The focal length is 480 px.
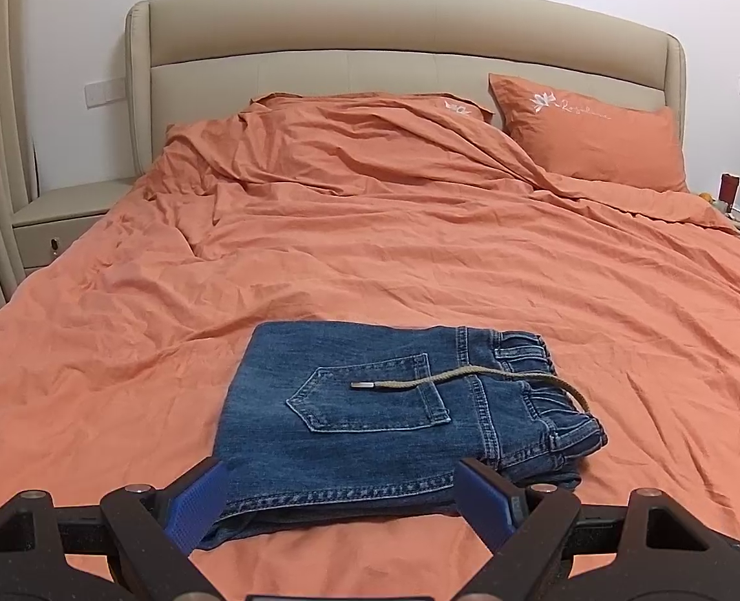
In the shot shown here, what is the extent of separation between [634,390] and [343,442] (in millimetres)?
358

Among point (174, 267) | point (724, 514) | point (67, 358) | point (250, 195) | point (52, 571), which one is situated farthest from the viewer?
point (250, 195)

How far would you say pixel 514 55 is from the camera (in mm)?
1395

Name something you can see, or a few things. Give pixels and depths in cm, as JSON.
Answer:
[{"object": "tan drawstring", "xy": [469, 370], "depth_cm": 44.9}, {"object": "orange-sheeted bed", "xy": [467, 268], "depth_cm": 75.3}]

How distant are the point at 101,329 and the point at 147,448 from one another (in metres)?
0.236

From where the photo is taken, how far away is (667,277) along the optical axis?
0.757m

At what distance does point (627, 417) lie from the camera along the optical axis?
1.494 ft

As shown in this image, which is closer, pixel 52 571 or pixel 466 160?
pixel 52 571

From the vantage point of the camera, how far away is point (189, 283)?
0.656 meters

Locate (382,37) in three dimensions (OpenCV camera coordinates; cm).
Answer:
(5.1, -83.3, 135.9)

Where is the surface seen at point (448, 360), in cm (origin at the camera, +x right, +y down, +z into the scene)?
(8.0, 6.1, 48.7)

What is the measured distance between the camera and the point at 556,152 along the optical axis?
1265mm

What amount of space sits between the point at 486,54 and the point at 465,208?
29.81 inches

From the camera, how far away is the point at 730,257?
894mm

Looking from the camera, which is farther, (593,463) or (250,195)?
(250,195)

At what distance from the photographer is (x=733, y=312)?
0.658 meters

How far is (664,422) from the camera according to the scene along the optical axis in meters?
0.445

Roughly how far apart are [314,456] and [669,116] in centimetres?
168.1
